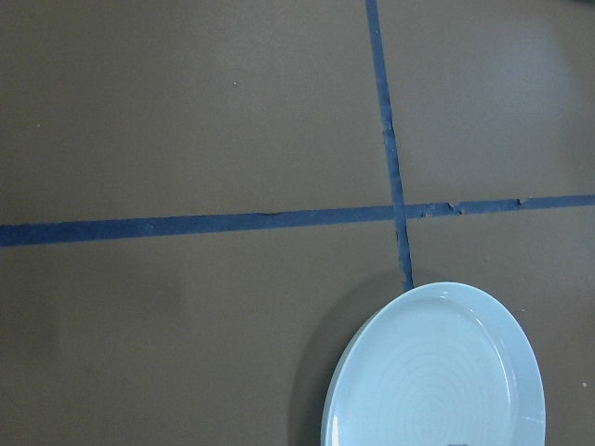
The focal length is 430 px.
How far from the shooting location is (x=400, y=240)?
298mm

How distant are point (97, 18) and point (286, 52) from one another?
0.109m

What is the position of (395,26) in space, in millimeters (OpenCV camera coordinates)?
(71, -146, 316)

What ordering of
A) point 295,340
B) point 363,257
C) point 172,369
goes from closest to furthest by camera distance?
point 172,369
point 295,340
point 363,257

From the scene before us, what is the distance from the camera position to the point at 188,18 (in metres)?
0.246

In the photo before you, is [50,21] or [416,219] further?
[416,219]

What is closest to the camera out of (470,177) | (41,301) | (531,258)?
(41,301)

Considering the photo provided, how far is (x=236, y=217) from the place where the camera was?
0.810 ft

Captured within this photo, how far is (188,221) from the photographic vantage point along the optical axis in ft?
0.769

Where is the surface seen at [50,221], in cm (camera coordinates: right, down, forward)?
(-11.7, -0.2, 20.5)

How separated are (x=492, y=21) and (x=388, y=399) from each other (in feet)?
1.038

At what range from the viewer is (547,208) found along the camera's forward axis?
37.3 cm

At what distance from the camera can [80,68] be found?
8.58 inches

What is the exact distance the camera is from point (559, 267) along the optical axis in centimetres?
37.2

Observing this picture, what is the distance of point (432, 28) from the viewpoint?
0.333m

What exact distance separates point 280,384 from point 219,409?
3.7cm

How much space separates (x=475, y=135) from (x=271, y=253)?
0.655ft

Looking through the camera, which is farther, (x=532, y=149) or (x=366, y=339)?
(x=532, y=149)

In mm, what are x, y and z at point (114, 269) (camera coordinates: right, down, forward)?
(-91, 22, 215)

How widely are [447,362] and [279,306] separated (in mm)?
134

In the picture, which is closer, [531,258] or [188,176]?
[188,176]

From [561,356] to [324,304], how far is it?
233 mm

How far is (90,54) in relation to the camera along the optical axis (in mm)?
221
